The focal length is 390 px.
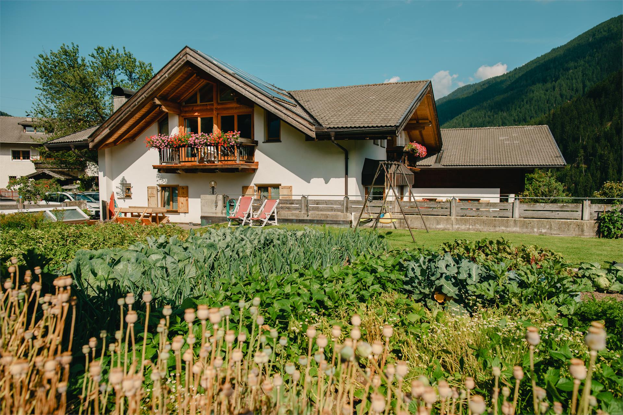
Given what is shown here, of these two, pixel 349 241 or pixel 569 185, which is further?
pixel 569 185

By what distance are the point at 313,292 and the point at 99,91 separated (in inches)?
1944

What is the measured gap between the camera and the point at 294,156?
17656 mm

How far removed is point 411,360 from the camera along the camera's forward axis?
3.32 m

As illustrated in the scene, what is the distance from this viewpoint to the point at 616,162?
55.2 meters

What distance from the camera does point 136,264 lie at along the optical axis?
441 cm

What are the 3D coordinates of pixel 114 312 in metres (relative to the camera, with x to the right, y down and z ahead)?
(-1.67, 0.89, 3.29)

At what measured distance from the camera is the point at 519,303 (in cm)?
432

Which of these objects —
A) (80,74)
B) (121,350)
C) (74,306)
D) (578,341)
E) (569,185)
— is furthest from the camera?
(569,185)

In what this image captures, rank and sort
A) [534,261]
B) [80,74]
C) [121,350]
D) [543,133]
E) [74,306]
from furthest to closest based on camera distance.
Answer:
[80,74], [543,133], [534,261], [121,350], [74,306]

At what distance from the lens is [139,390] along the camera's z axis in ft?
5.42

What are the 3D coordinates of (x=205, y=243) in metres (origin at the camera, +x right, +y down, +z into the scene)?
(-1.54, 0.52, 5.63)

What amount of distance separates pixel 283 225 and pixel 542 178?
21.2 meters

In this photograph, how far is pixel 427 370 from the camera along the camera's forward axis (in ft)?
10.2

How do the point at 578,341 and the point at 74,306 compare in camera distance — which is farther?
the point at 578,341

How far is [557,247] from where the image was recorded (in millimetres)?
10148

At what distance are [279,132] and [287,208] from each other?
392cm

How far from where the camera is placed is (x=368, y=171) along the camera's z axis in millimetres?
17781

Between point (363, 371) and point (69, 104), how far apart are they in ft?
160

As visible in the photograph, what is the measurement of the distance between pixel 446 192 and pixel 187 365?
2788 centimetres

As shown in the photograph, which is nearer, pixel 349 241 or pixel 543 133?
pixel 349 241

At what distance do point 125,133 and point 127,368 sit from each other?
20.6 m

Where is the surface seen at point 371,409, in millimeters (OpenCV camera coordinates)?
(306, 1029, 1976)
